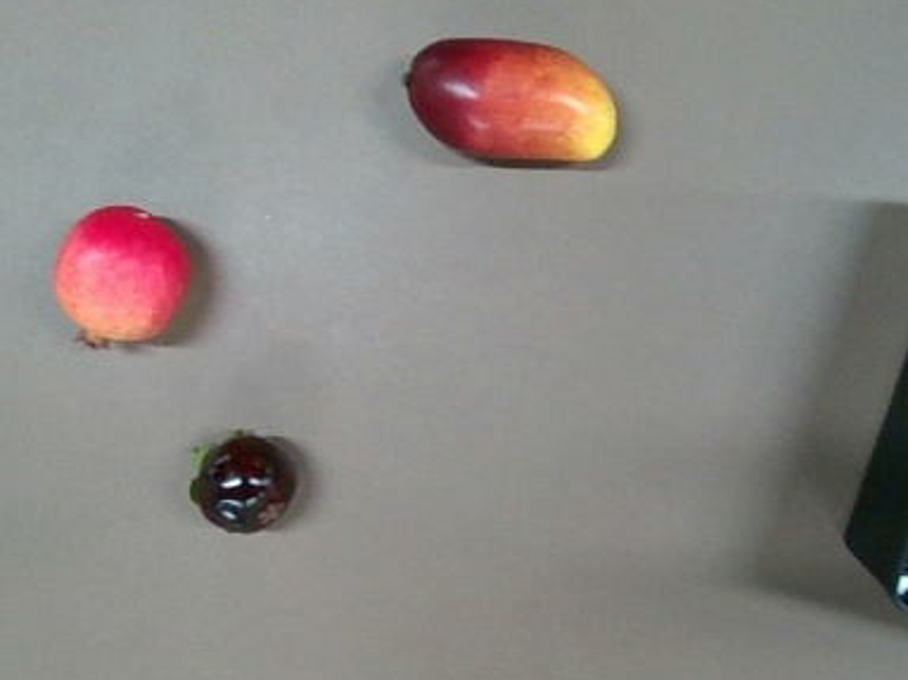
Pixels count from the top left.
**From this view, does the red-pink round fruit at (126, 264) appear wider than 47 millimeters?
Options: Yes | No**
Yes

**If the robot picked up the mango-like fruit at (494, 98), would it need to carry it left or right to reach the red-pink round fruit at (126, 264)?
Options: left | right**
left

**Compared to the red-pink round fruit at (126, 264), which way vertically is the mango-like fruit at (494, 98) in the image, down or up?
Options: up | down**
up

